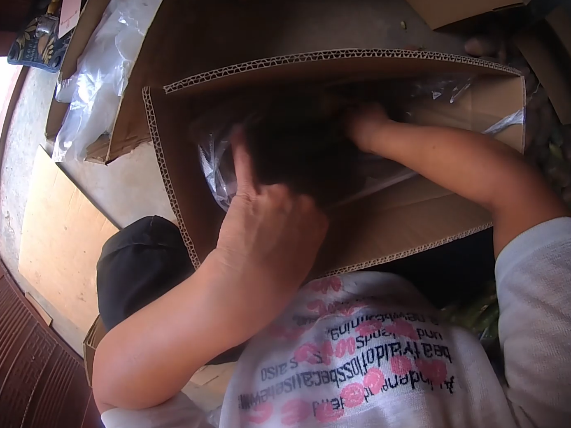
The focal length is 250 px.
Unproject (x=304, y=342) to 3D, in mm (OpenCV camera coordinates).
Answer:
(16, 121, 215)

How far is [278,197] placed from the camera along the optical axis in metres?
0.173

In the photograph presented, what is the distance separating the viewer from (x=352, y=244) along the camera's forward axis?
0.229 meters

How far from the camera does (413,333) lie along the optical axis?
0.174m

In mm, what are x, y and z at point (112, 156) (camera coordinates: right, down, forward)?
(-287, -92, 339)

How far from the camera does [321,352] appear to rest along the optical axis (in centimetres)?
20.3

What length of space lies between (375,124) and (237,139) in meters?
0.228

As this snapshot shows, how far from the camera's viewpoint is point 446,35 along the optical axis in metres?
0.482

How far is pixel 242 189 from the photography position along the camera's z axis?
0.591ft

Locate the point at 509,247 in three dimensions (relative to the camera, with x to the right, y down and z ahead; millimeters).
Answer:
(161, 26, 128)

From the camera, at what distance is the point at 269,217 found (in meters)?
0.163

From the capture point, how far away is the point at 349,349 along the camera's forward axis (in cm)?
19.5

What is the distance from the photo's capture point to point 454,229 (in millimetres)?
220

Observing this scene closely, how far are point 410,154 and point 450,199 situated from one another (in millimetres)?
109
